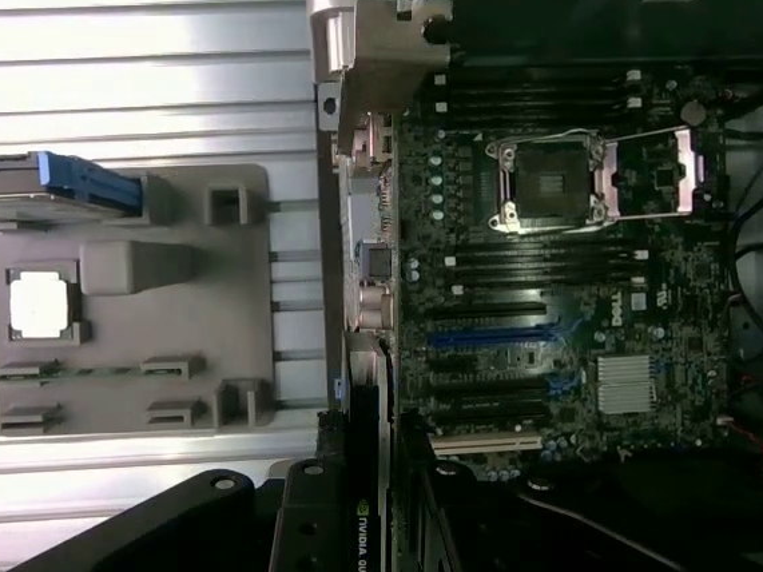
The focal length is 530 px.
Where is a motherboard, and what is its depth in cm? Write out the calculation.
Position in the image: (555, 209)
Opposite edges: (553, 71), (556, 460)
Size in pixels = sqrt((556 - 553)^2 + (460 - 71)^2) = 389 px
Physical size ≈ 30.2 cm
Distance = focal length * physical size / size in pixels = 530 * 30.2 / 389 = 41.1 cm
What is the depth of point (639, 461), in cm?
40.3
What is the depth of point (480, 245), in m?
0.406
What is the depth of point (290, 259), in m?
0.425
